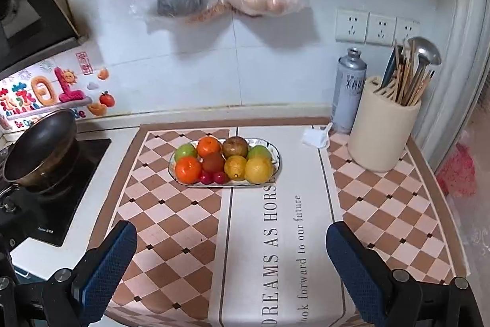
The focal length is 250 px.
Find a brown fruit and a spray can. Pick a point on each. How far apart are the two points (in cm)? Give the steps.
Brown fruit: pixel (235, 145), depth: about 58.3 cm
Spray can: pixel (352, 68), depth: about 52.5 cm
Offset in the image plane: about 34.4 cm
Depth offset = 58.3 - 52.5 = 5.8 cm
Distance = sqrt(offset in the image plane^2 + depth offset^2) = sqrt(34.4^2 + 5.8^2) = 34.9 cm
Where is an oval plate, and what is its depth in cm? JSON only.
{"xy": [277, 167], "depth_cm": 57.0}
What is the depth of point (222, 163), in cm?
57.1
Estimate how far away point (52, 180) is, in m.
0.553
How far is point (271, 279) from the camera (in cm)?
40.9
